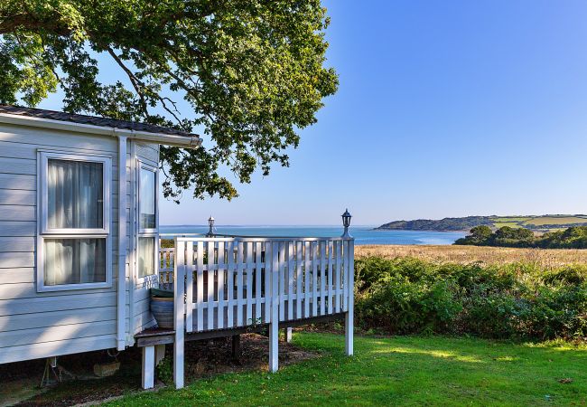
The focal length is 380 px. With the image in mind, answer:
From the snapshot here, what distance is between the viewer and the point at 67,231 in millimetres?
4344

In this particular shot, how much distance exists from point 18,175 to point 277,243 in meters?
3.38

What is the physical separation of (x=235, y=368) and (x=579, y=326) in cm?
719

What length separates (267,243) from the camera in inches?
225

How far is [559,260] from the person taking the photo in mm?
13375

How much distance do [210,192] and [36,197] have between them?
7624 millimetres

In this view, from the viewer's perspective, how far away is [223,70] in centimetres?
875

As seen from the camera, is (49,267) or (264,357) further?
(264,357)

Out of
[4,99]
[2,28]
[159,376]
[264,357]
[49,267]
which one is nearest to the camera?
[49,267]

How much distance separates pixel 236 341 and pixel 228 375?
99 cm

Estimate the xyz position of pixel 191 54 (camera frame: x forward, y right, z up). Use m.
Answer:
(9.48, -2.57, 3.72)

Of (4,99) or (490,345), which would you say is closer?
(490,345)

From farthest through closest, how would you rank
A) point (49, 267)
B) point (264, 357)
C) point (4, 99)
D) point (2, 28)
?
1. point (4, 99)
2. point (2, 28)
3. point (264, 357)
4. point (49, 267)

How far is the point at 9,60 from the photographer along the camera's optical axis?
10.6 meters

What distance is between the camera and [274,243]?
5.79 metres

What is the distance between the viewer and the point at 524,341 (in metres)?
8.06

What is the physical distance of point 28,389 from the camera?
5.04 m

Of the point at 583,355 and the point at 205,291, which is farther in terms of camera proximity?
the point at 583,355

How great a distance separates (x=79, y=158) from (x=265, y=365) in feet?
13.5

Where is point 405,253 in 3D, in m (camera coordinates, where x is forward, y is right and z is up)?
(18.64, 5.54, -2.47)

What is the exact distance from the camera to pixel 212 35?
8805 mm

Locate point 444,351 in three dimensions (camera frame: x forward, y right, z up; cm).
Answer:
(720, 288, -281)

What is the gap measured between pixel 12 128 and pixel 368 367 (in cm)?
575
